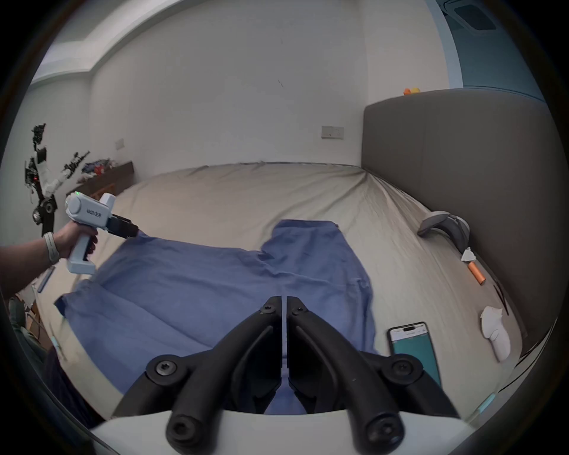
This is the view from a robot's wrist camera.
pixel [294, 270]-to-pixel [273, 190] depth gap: 0.378 m
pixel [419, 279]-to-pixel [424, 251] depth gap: 0.068 m
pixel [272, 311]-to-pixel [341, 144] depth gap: 1.066 m
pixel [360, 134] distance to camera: 1.096 m
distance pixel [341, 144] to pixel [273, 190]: 0.838 m
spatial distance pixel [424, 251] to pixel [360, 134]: 1.126 m
